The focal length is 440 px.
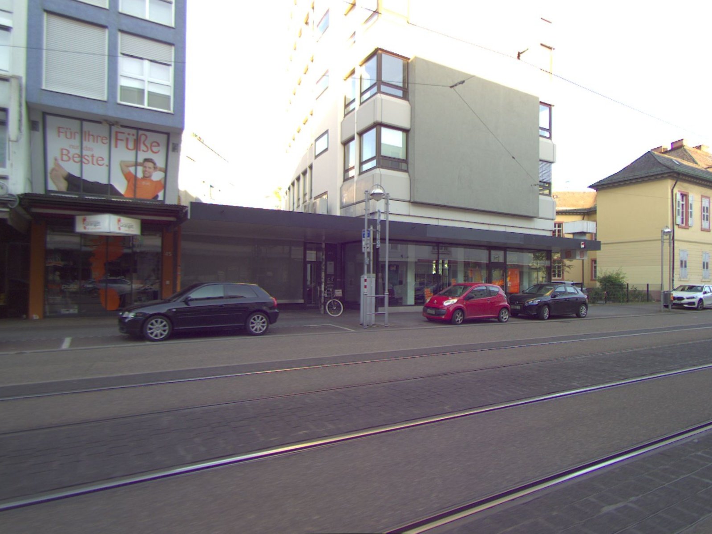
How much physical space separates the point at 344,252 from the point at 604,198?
2479 centimetres

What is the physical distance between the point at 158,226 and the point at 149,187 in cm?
143

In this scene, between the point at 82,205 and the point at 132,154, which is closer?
the point at 82,205

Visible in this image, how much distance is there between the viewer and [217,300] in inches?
456

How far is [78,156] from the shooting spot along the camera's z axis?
47.6ft

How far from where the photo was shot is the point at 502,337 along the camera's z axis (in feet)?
34.5

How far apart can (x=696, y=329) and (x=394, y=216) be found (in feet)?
38.1

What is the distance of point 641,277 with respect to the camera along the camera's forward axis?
107 ft

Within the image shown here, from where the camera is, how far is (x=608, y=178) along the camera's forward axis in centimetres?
3460

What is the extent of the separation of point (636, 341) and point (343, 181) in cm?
1472

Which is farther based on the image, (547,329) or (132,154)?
(132,154)

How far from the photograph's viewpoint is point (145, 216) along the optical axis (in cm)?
1460

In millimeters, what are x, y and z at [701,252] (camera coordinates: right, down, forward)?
(27177, -1054, 34257)

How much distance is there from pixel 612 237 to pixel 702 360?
30.8m

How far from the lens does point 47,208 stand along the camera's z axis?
12336 mm

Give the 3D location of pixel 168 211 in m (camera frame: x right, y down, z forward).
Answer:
(-5.93, -1.68, 13.91)

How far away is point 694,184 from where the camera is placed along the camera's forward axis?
1328 inches

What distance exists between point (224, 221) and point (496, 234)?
12108 mm

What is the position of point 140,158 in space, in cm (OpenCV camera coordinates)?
(-754, -365, 1540)

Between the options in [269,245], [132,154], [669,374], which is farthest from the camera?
[269,245]

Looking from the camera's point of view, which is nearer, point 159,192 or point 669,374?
point 669,374

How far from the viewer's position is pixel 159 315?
35.6 feet

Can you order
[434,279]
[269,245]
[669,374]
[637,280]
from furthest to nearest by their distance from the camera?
[637,280] → [434,279] → [269,245] → [669,374]
